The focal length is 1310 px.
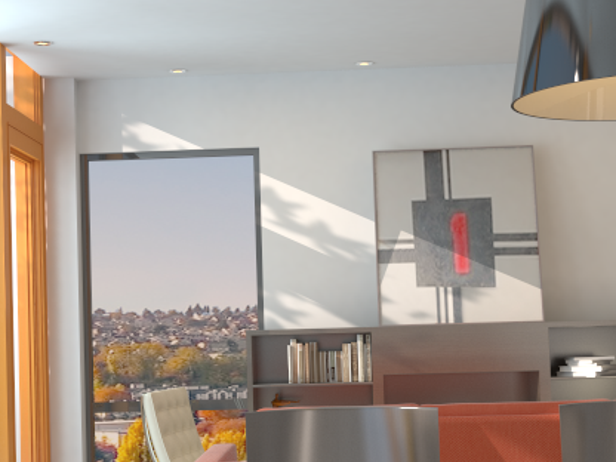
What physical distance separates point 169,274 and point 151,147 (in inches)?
39.3

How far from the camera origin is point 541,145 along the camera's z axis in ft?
33.2

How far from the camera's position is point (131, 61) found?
31.4 ft

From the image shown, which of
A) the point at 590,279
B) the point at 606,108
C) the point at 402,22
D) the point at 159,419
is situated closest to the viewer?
the point at 606,108

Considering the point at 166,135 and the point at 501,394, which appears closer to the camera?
the point at 501,394

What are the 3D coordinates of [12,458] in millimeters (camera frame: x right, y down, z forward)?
(-1989, 1530, 8733)

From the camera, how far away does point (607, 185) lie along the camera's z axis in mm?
10077

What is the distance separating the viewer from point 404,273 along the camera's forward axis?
977 cm

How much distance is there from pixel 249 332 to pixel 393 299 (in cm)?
112

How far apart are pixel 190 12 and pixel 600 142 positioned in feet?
11.8

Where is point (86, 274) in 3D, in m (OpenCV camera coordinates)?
(-1.73, 0.34, 10.18)

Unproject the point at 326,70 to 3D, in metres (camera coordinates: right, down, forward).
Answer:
(0.14, -1.24, 10.17)

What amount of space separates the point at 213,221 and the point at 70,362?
5.08 feet

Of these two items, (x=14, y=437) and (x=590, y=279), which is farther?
(x=590, y=279)

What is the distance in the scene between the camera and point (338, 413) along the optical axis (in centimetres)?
334

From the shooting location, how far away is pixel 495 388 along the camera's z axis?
9.32 m

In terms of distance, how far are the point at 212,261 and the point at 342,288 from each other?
104cm

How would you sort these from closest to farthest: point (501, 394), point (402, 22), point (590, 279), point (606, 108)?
point (606, 108) → point (402, 22) → point (501, 394) → point (590, 279)

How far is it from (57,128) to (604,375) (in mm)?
4488

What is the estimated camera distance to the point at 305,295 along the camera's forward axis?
33.1 feet

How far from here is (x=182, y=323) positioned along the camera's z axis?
1016cm

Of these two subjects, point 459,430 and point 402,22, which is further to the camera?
point 402,22

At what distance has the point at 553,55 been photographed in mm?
2465
